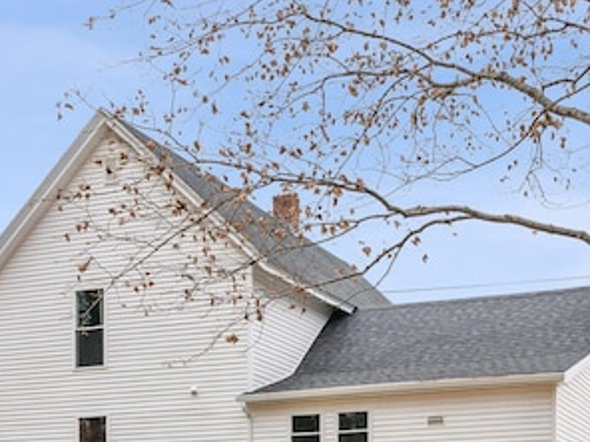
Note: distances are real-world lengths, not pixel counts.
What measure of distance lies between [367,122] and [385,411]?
10.1 m

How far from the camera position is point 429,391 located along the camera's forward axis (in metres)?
20.1

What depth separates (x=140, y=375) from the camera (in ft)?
71.9

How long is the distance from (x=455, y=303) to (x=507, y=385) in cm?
463

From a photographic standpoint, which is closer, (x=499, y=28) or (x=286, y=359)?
(x=499, y=28)

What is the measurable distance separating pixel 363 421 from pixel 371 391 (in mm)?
717

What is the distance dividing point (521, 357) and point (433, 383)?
159cm

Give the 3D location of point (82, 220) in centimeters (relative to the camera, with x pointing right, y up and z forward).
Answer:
(-405, 1, 2300)

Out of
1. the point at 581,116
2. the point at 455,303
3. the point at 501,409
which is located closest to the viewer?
the point at 581,116

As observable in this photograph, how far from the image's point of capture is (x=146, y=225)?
73.1ft

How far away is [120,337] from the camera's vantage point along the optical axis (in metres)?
22.2

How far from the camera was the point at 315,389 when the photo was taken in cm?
2066

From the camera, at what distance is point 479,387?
64.6 ft

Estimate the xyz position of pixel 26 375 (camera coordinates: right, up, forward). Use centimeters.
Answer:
(-511, -295, 2281)

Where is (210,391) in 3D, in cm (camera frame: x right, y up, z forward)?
(-152, -306, 2141)

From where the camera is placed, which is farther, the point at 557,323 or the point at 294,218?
the point at 294,218

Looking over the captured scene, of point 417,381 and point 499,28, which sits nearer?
point 499,28

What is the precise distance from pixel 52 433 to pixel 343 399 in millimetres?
5675

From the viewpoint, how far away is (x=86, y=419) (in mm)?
22198

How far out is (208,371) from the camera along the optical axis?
21.5 meters

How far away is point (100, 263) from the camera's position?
22.3 m

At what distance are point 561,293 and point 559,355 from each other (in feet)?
11.8

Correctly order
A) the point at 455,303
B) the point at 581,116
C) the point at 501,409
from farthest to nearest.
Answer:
the point at 455,303 > the point at 501,409 > the point at 581,116
